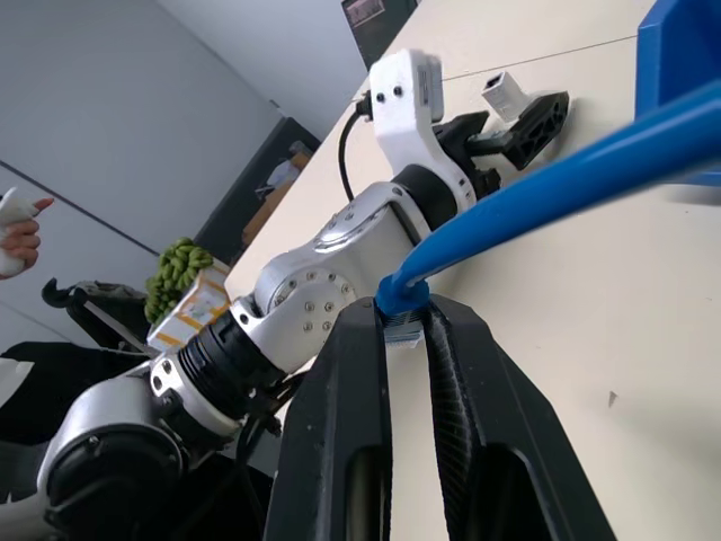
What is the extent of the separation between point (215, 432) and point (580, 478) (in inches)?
9.44

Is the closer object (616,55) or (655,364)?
(655,364)

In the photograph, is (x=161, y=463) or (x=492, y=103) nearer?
(x=161, y=463)

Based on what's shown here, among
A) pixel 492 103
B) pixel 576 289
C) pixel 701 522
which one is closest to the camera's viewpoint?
pixel 701 522

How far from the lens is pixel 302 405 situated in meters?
0.066

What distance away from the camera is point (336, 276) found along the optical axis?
9.49 inches

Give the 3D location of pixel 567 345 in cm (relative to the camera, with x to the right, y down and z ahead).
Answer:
(10.6, 3.7, 22.0)

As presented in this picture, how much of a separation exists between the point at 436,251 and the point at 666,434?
0.162m

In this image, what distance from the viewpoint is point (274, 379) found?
9.98 inches

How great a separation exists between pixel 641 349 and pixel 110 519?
0.275m

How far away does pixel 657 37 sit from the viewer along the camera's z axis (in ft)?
0.612

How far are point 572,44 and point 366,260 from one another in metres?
0.258

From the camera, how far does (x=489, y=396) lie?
64mm

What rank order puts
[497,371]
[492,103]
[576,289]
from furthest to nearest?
[492,103] > [576,289] > [497,371]

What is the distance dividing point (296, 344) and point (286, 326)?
13mm

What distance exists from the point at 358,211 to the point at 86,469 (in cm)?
19.5

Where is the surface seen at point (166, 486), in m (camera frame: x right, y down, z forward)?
(-0.106, 0.121, 0.248)

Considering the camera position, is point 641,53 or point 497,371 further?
point 641,53

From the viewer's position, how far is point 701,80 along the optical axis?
0.196 meters

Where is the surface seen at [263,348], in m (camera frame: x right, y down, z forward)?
(-0.049, 0.042, 0.239)

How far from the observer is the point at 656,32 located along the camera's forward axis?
0.186 meters

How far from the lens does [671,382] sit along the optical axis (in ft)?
0.581

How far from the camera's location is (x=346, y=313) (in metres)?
0.085
